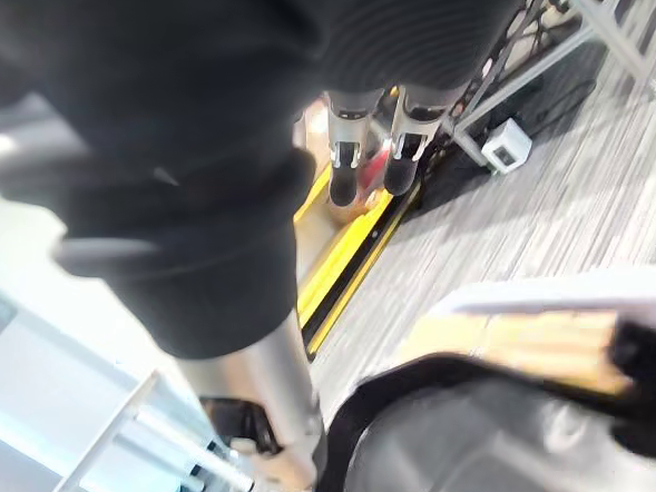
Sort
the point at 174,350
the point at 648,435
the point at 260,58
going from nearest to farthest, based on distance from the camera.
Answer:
1. the point at 260,58
2. the point at 174,350
3. the point at 648,435

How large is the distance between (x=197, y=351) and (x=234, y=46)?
5.6 centimetres

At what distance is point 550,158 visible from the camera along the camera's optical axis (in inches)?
44.62

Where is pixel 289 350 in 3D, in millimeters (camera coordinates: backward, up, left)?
(-81, -25, 9)

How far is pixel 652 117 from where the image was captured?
84.8cm

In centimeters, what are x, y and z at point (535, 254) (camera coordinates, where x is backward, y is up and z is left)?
(-88.8, -2.2, -53.6)

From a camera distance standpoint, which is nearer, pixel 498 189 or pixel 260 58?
pixel 260 58

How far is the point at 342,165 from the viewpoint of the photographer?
15.8 cm

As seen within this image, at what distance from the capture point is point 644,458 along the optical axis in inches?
4.96

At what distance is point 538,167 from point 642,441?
4.073ft

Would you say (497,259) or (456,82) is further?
(497,259)

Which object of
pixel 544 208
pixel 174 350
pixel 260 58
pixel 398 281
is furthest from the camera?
pixel 398 281

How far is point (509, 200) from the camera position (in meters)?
1.188

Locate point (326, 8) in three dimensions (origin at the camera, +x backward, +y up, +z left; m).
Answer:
(-0.052, 0.036, 0.000)

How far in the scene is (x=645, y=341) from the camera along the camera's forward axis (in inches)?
4.98

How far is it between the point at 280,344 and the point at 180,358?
0.070ft

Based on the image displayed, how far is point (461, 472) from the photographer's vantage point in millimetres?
172

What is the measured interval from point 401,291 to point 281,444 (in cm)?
141.3

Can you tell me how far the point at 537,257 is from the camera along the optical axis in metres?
0.870

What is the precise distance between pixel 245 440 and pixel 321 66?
0.088 metres

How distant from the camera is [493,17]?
7.2 centimetres

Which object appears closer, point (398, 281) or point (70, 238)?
point (70, 238)

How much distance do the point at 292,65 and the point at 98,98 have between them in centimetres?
2.8
